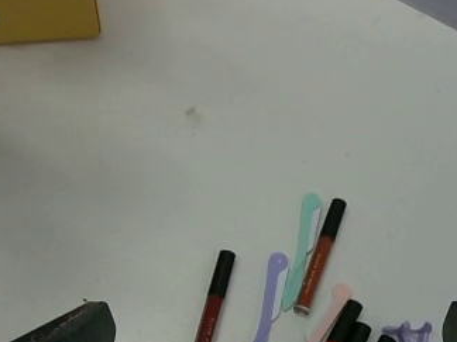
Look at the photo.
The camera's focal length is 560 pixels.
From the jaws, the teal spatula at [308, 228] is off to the right as seen in the photo.
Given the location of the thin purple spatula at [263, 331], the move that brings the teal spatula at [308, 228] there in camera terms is 3.6 centimetres to the left, 7.6 centimetres down and 4.2 centimetres back.
